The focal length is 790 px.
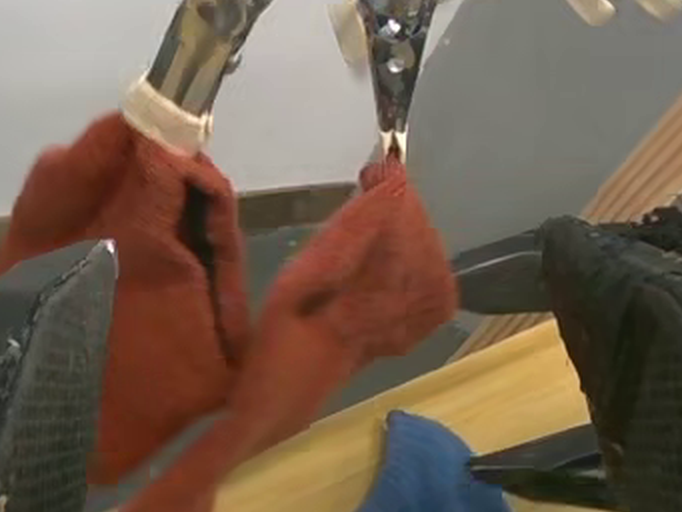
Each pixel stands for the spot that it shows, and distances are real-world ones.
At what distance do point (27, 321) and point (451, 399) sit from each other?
12.47 inches

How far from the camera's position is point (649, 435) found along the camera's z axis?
0.265 feet

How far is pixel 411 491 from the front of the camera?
31.3 cm

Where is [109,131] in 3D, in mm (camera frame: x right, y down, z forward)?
(-52, -28, 171)

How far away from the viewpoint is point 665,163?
566 millimetres

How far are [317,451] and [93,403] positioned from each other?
0.236 metres

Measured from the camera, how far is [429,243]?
18.9cm

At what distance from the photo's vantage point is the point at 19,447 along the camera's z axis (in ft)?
0.209

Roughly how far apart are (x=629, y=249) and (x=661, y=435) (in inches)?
0.90

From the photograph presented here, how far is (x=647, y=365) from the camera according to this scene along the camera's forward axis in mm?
80

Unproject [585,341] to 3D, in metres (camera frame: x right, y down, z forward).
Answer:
(0.028, 0.010, 0.095)

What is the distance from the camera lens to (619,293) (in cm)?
8.5

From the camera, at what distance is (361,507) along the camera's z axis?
0.983 feet

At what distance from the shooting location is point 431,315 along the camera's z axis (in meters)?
0.196

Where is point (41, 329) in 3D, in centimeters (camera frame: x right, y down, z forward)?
(-2.7, 0.7, 7.1)
